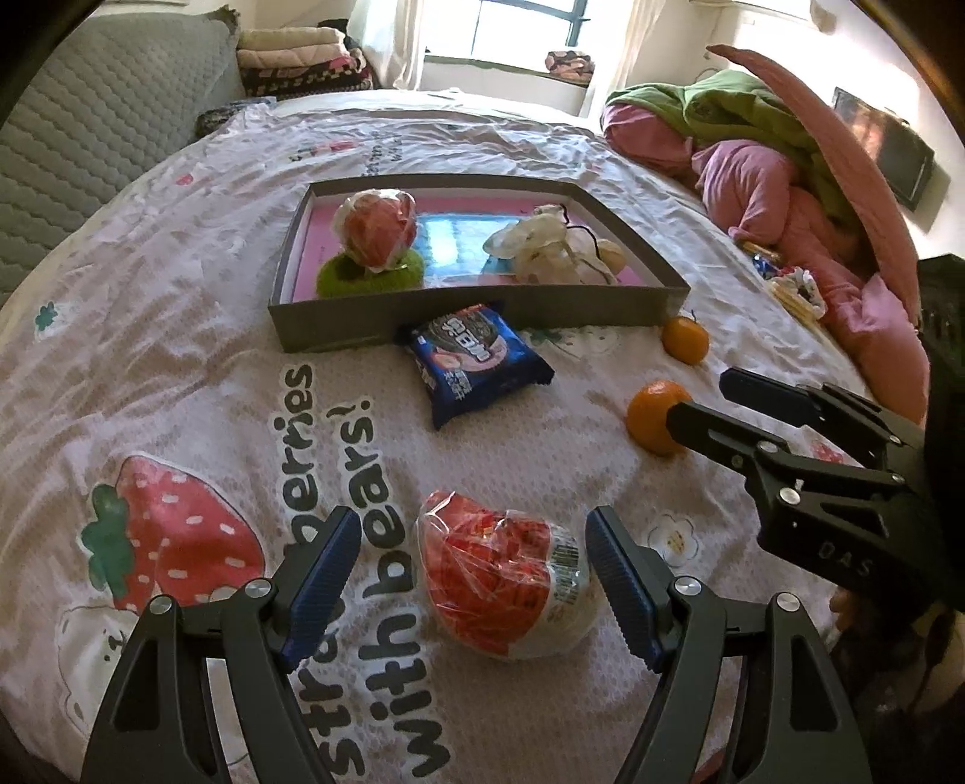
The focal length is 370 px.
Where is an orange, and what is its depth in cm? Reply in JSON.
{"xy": [648, 409], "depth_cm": 18.2}
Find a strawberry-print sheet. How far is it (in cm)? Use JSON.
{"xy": [169, 450], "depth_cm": 14.2}
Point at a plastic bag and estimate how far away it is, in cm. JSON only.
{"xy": [511, 586], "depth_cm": 9.9}
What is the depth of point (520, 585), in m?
0.099
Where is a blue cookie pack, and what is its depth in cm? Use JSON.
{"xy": [470, 360], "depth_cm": 18.8}
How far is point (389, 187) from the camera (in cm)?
33.8
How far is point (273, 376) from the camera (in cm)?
19.2
